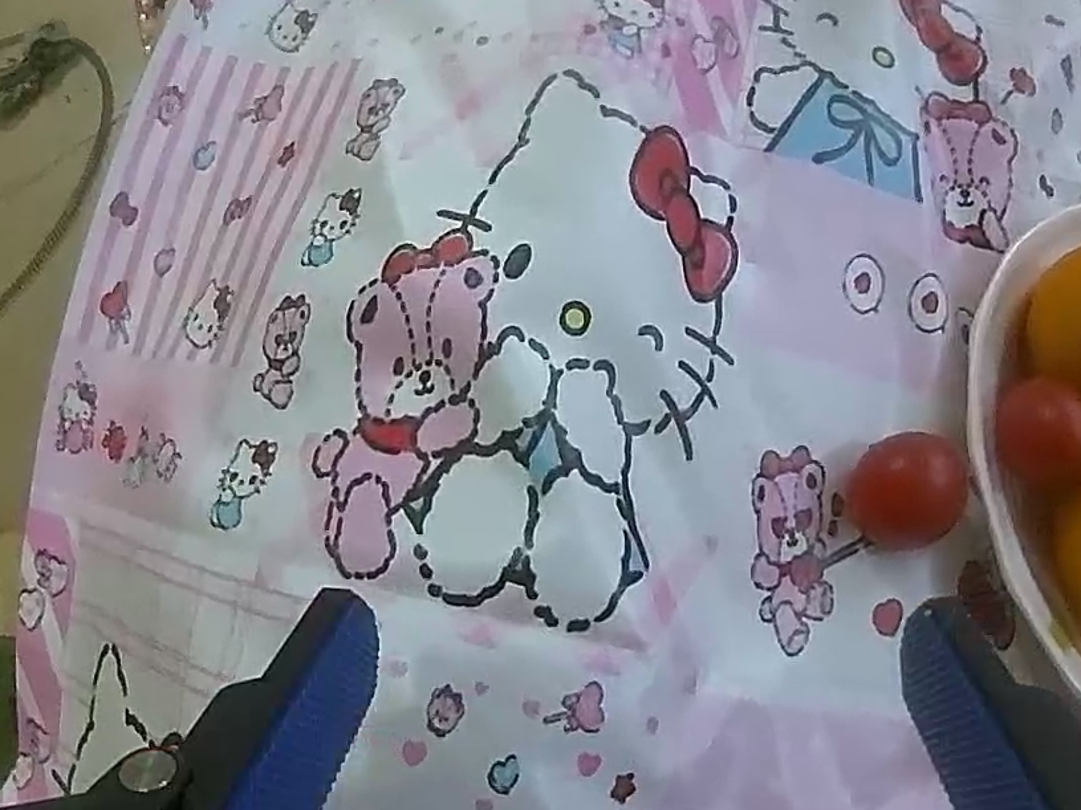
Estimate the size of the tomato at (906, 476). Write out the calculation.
Real span ≈ 3.0 cm
Edge pixels: (906, 432), (906, 548)
Apparent span = 548 - 432 = 116 px
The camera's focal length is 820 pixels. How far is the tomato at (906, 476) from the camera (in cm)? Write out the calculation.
Depth = focal length · real span / apparent span = 820 · 3.0 / 116 = 21.2 cm
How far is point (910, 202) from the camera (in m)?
0.244
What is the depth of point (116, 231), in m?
0.211
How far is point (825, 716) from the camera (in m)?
0.192
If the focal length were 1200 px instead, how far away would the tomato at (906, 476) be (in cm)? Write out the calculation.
Depth = focal length · real span / apparent span = 1200 · 3.0 / 116 = 31.0 cm
